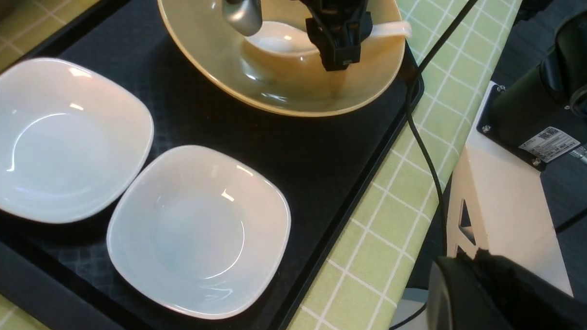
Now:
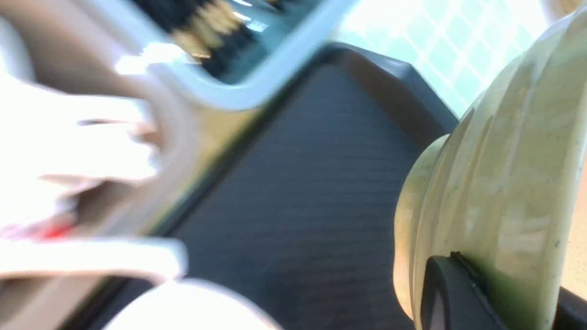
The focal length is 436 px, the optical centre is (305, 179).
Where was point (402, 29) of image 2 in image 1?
out of view
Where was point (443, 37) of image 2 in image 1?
out of view
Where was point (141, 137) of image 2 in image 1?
out of view
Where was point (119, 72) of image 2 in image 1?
out of view
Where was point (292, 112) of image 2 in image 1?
out of view
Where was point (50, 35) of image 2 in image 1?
out of view
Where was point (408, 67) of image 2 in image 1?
out of view
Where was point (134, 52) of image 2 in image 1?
out of view
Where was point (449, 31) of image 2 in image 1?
out of view
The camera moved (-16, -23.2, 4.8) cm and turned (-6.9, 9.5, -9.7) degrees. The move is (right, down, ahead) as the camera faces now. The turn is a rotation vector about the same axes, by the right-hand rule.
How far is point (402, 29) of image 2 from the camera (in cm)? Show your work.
Same point in image 1: out of view, so can't triangulate
Depth by eye: about 44.3 cm
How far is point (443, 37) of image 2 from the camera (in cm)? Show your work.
Same point in image 1: out of view, so can't triangulate
Depth by eye: about 47.2 cm
